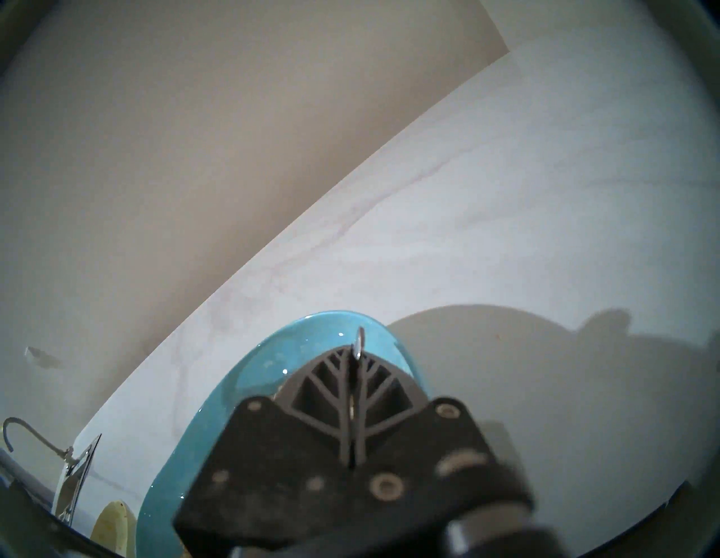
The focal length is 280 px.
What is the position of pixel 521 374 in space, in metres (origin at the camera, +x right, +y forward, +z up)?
(0.079, 0.122, -0.047)

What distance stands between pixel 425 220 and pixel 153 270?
3.016 feet

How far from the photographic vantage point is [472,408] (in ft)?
0.415

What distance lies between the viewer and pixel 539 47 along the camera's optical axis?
0.497 metres

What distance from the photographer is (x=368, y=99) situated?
2.428 ft

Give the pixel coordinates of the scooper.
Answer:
[357,344]

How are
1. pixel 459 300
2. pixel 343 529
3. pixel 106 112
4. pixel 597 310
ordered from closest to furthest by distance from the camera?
pixel 343 529, pixel 597 310, pixel 459 300, pixel 106 112

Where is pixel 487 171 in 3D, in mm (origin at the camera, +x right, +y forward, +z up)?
(140, 276, 111)

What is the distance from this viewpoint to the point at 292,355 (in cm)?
19.5

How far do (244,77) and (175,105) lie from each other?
205 millimetres

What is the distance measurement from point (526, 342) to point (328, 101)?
2.642 feet

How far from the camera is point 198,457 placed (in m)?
0.181

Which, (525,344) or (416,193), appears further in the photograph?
(416,193)

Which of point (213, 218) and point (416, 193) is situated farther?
point (213, 218)

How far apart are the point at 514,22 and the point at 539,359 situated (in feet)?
3.223

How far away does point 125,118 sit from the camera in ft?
2.045

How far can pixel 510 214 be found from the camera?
0.679 feet

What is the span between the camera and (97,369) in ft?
3.104
